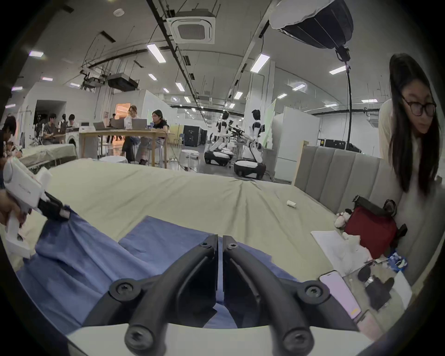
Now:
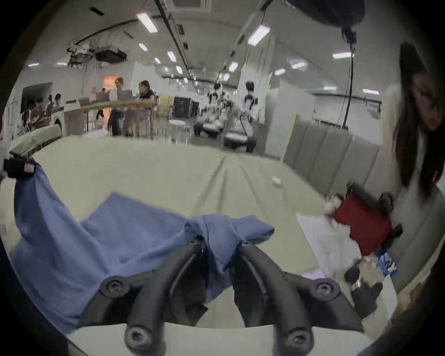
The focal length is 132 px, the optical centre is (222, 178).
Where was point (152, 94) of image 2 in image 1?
[165, 124]
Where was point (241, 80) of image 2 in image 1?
[246, 107]
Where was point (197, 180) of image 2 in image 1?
[223, 206]
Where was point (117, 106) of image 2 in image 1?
[132, 134]
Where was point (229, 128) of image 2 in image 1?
[239, 155]
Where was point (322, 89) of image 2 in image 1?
[324, 107]
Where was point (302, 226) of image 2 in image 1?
[318, 240]
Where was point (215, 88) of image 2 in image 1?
[224, 118]
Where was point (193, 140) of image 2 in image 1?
[204, 167]
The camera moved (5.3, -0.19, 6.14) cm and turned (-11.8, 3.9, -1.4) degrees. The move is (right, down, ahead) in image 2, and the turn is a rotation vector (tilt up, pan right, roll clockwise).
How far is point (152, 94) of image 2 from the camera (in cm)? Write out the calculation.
Same point in image 1: (165, 124)
Lens distortion: too large to triangulate
Estimated depth ≈ 182.5 cm
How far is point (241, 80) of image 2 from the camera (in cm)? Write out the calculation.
Same point in image 1: (246, 107)
Lens distortion: too large to triangulate
Estimated depth ≈ 462.1 cm
